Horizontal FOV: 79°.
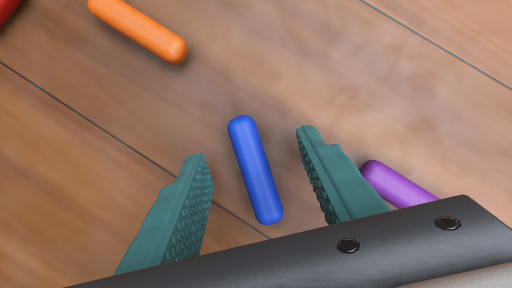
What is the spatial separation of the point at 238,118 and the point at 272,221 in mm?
65

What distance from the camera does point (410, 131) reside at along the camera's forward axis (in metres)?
0.196

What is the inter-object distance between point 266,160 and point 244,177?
17 mm

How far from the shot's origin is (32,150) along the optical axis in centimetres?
21.4

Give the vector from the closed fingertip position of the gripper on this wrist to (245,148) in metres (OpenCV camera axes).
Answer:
(-0.005, -0.006, 0.000)

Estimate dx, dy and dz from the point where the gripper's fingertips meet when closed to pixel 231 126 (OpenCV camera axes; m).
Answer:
(-0.013, -0.019, 0.002)

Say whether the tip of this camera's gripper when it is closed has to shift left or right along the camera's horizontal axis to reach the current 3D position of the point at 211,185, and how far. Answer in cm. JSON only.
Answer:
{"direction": "left", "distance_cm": 2.5}

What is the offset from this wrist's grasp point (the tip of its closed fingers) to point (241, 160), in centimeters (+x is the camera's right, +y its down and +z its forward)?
(-0.7, 0.1, 0.1)

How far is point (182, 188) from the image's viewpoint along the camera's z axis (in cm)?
14.3

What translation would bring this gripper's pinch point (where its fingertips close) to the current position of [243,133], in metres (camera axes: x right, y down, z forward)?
(-0.006, -0.015, 0.000)

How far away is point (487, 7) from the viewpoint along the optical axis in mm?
191

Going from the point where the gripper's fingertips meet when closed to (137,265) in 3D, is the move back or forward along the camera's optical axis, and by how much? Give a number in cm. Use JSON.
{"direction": "back", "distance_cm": 9.0}

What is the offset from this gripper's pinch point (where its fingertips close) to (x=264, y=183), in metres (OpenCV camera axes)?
(0.006, 0.015, 0.000)

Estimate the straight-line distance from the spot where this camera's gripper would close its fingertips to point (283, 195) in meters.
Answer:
0.035

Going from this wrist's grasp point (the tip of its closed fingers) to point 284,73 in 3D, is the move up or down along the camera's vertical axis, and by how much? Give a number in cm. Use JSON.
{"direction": "up", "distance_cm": 5.4}

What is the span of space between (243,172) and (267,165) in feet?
0.050

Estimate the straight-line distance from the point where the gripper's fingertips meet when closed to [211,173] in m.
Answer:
0.036

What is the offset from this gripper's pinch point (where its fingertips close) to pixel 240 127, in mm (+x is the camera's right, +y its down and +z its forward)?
(-8, -18, 0)

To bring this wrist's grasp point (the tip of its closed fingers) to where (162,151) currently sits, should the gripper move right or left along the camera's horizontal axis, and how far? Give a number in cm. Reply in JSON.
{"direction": "left", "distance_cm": 6.1}

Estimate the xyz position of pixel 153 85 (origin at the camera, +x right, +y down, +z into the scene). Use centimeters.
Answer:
(-6.8, -3.9, 20.7)
